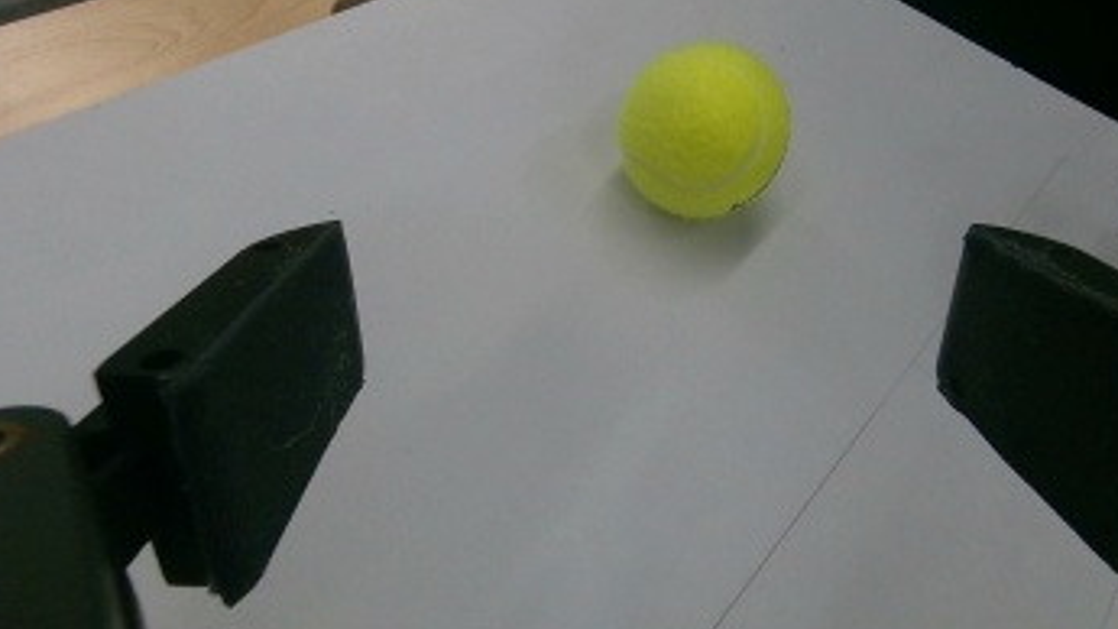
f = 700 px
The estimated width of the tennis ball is 6 cm.
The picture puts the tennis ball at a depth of 25 cm.
